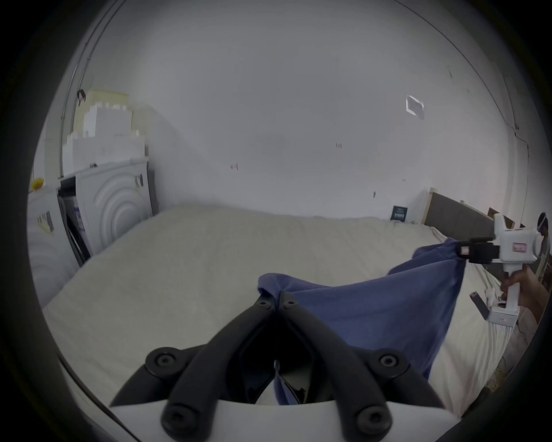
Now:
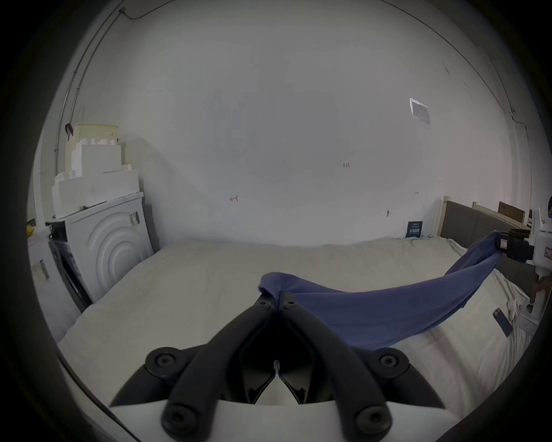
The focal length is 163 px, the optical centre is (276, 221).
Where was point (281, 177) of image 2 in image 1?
[280, 151]
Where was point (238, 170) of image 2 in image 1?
[242, 141]
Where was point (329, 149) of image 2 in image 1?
[326, 131]
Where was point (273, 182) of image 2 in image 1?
[273, 154]
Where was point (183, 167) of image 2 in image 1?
[189, 135]
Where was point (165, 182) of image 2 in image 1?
[170, 149]
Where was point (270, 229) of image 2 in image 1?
[266, 197]
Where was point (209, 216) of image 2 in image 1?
[210, 181]
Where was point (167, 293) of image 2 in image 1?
[170, 242]
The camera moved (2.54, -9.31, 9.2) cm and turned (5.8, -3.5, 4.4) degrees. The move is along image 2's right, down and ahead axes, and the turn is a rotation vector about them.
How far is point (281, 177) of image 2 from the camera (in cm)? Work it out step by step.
Match in image 1: (280, 151)
Lens distortion: small
With the camera's turn undone = (280, 151) rotated by (-5.8, 3.5, -4.4) degrees = (285, 169)
Parallax in y = 169 - 177 = -8 px, too small to triangulate
Depth by eye ≈ 88.1 cm
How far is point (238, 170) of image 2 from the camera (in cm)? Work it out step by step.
Match in image 1: (242, 141)
Lens distortion: too large to triangulate
Depth by eye ≈ 87.0 cm
